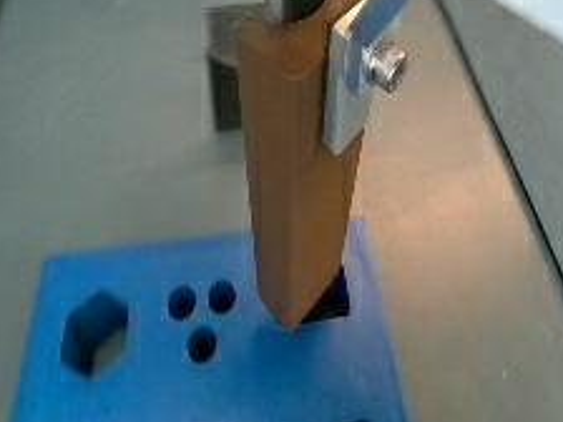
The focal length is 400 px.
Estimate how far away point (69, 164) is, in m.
0.37
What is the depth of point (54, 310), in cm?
25.4
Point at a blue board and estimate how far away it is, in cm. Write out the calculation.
Position in the image: (202, 362)
Edges: (26, 360), (390, 360)
Span in the image = 390 - 26 = 364 px
Actual span ~ 22.7 cm
Depth = focal length * actual span / span in the image = 400 * 22.7 / 364 = 24.9 cm
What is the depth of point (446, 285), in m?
0.33
